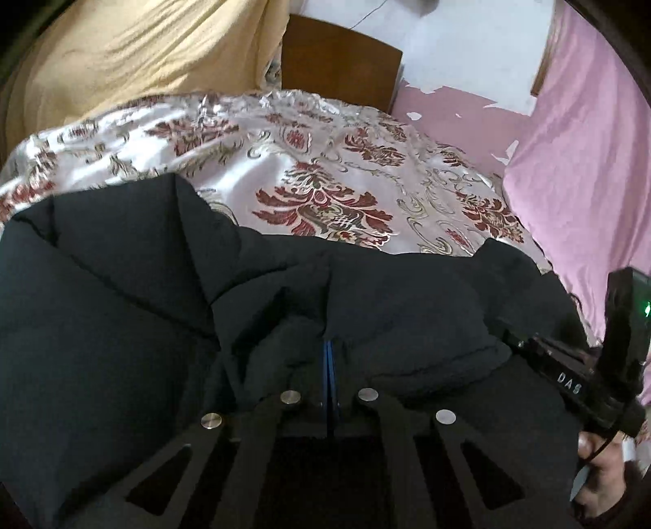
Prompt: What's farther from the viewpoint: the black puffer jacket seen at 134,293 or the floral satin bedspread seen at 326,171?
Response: The floral satin bedspread

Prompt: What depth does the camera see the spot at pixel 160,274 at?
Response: Around 3.7in

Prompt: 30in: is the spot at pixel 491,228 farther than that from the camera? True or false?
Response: False

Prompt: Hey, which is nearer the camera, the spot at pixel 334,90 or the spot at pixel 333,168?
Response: The spot at pixel 333,168

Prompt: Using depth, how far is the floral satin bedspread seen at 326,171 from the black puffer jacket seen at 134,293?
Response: Around 11.8in

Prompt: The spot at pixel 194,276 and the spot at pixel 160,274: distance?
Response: Around 0.6in

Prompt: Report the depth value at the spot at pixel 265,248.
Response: Around 5.1in

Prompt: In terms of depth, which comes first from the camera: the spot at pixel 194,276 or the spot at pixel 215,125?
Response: The spot at pixel 194,276

